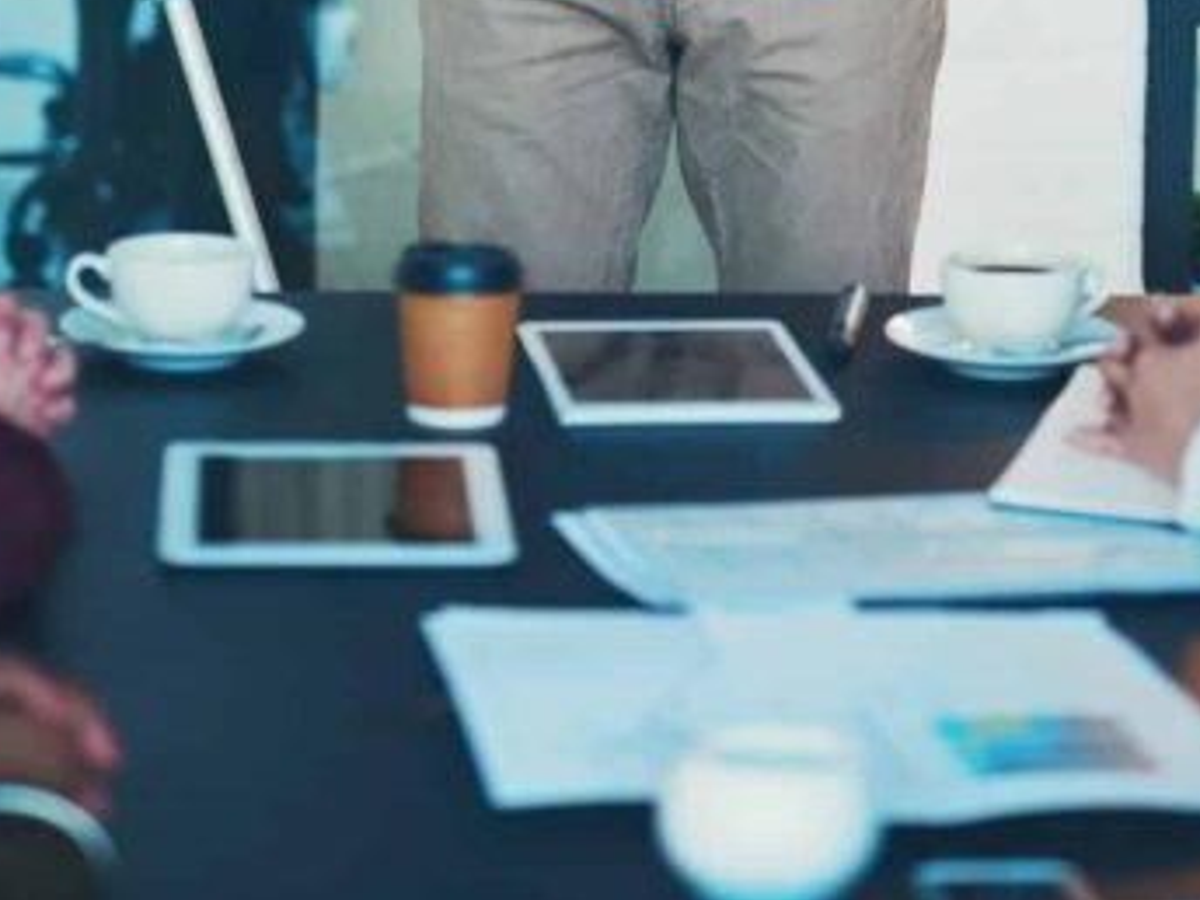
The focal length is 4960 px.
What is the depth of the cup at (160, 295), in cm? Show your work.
Edge pixels: (63, 287), (257, 287)
Physical span ≈ 12.0 cm
Span in pixels = 257 - 63 = 194 px
Distance from the camera = focal length * physical span / span in pixels = 4960 * 12.0 / 194 = 306.8 cm
